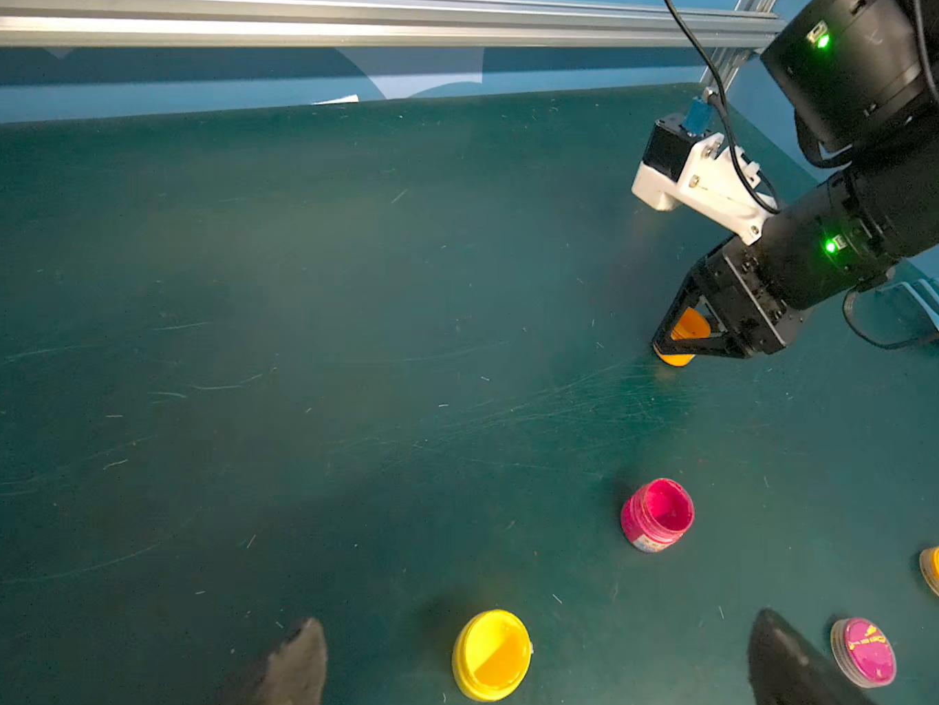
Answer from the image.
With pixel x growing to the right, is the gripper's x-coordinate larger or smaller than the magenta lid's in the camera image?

Smaller

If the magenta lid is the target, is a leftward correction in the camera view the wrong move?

Yes

